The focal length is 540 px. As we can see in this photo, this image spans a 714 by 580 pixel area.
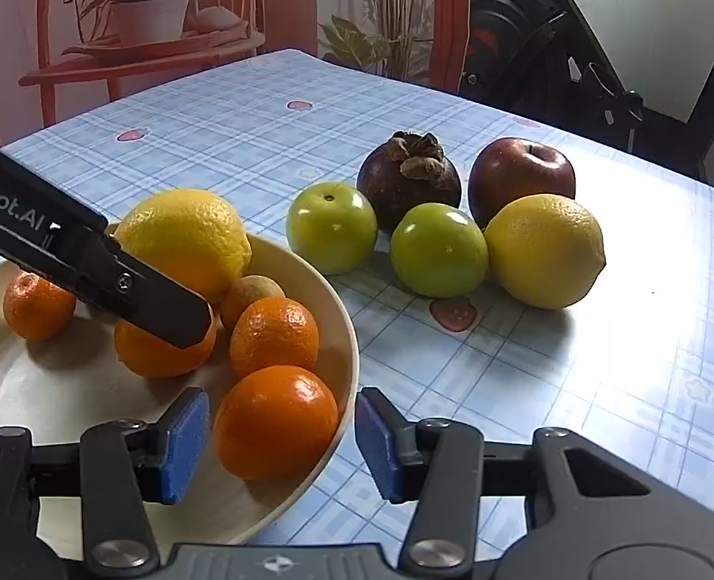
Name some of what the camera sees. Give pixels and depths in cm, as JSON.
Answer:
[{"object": "mangosteen", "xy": [408, 180], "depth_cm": 27.7}, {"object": "potted plant", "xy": [145, 1], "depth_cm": 78.4}, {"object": "large lemon", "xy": [185, 241], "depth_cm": 21.3}]

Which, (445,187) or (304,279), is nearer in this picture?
(304,279)

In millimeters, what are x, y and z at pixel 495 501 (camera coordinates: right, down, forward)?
(52, 76, 181)

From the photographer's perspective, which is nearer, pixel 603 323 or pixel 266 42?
pixel 603 323

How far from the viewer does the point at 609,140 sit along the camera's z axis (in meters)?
1.003

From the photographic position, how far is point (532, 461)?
90mm

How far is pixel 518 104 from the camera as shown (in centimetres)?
119.8

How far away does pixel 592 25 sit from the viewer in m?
1.211

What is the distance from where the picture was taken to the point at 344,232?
0.259m

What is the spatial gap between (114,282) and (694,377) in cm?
26.1

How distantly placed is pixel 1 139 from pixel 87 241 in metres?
0.902

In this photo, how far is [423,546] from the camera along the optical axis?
0.204 ft

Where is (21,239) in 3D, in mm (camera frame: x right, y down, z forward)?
(-73, -11, 102)

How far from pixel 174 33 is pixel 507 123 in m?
0.660

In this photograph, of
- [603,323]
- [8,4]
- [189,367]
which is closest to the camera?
[189,367]

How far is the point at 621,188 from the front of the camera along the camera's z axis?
15.42 inches

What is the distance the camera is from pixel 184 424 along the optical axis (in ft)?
0.352

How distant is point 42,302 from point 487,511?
0.201 metres
